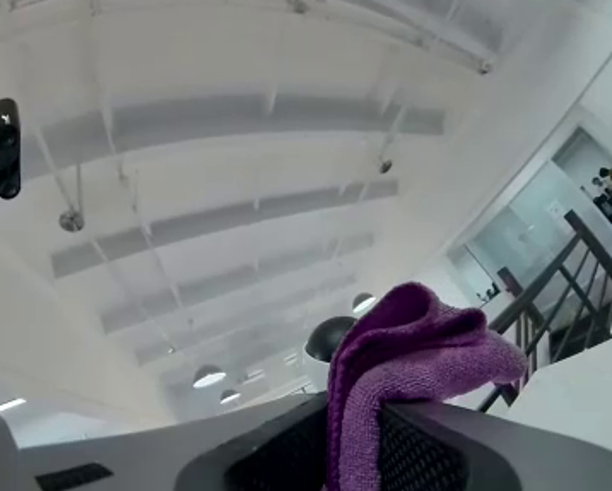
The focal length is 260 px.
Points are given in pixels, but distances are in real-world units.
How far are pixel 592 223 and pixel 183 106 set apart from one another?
655.0 centimetres

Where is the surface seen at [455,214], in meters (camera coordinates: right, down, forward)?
(2.845, -0.647, 4.442)

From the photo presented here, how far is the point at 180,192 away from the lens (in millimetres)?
3155

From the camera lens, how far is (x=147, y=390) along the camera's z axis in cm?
520.7

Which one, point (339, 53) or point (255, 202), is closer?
point (339, 53)

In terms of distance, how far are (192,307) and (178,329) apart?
780 mm

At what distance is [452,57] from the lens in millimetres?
2599

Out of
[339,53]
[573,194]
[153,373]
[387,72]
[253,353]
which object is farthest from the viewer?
[253,353]

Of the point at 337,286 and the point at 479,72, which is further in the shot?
the point at 337,286

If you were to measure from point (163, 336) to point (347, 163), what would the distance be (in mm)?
4696

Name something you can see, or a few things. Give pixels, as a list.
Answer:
- cloth [385,392]

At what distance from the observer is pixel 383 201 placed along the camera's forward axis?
524.5cm

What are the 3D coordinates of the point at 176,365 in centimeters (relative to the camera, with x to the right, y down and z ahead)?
(-322.4, 280.9, 572.9)

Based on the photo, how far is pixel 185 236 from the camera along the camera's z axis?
3.57 meters

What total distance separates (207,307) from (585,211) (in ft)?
25.17

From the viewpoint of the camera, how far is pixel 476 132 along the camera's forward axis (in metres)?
3.59

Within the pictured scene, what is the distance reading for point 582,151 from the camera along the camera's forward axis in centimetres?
317.6

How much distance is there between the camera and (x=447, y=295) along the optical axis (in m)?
5.13
